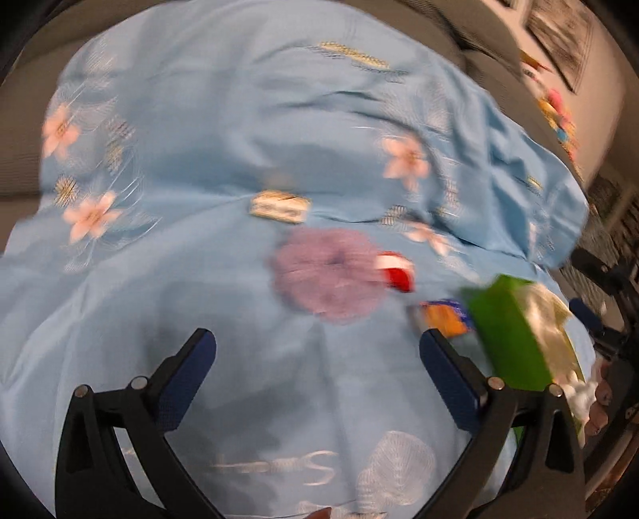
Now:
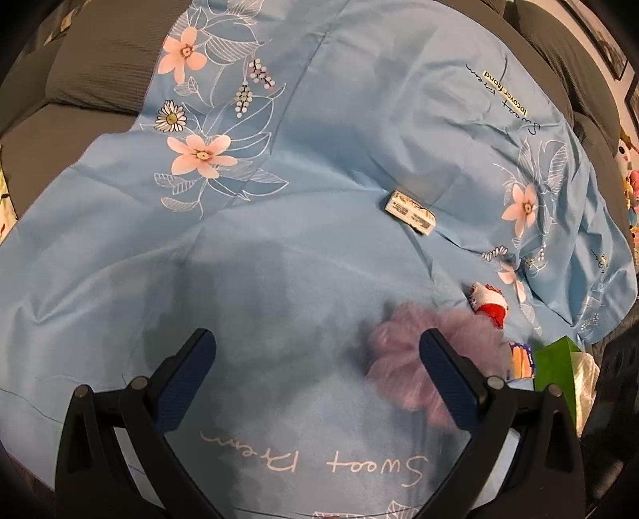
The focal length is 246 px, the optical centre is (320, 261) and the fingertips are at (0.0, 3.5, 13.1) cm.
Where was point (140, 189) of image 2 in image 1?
[48, 265]
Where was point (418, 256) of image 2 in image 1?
[295, 248]
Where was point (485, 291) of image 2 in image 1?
[377, 258]
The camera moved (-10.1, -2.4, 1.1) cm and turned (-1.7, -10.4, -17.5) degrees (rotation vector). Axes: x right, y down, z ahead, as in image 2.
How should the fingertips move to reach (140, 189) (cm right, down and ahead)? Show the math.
Same point in image 1: (48, 265)
Lens distortion: too large to triangulate
Estimated depth: about 21.9 cm
Right of the camera: about -20.9 cm
Down from the camera: about -8.3 cm
Offset = (right, down, depth) - fingertips = (-20.9, -8.3, 21.9) - (0.0, 3.5, 13.1) = (-20.9, -11.8, 8.8) cm
Would closing now pinch that exact spot? no
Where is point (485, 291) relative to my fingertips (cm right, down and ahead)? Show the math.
Same point in image 1: (377, 258)
Lens distortion: too large to triangulate
Estimated depth: about 26.6 cm
Right of the camera: about 21.6 cm
Down from the camera: about 3.9 cm
Offset = (right, down, depth) - fingertips = (21.6, 3.9, 26.6) - (0.0, 3.5, 13.1) = (21.6, 0.4, 13.5) cm
Would closing now pinch that exact spot? no
